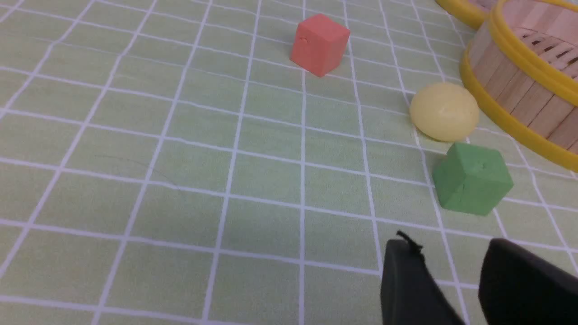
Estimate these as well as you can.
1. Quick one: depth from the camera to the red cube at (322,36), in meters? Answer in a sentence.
Looking through the camera, the red cube at (322,36) is about 0.342 m away.
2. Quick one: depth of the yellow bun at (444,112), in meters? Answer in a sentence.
Looking through the camera, the yellow bun at (444,112) is about 0.323 m away.
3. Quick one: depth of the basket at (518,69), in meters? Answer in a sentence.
Looking through the camera, the basket at (518,69) is about 0.354 m away.
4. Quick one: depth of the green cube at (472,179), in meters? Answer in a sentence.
Looking through the camera, the green cube at (472,179) is about 0.268 m away.
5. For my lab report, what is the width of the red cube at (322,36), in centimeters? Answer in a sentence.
Edge to edge, the red cube at (322,36) spans 4.8 cm.
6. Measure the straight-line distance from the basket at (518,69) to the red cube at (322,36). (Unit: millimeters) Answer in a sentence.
The direct distance between the basket at (518,69) and the red cube at (322,36) works out to 173 mm.
